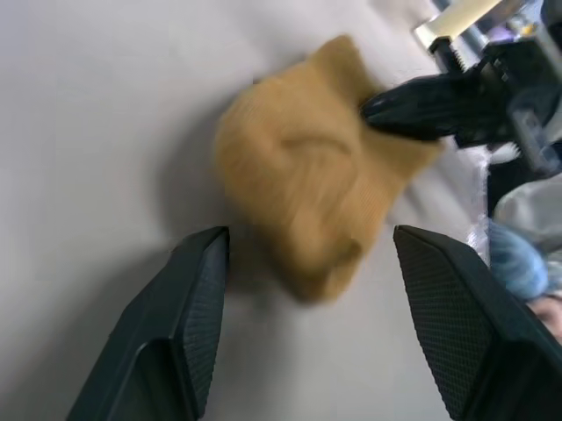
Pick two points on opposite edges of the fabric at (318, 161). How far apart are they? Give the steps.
True size ~ 7.0 cm
Edges: (253, 86), (378, 231)
Apparent size = sqrt((378 - 253)**2 + (231 - 86)**2) = 191 px
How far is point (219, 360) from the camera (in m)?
0.084
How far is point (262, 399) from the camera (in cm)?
8.9
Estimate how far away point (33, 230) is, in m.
0.077
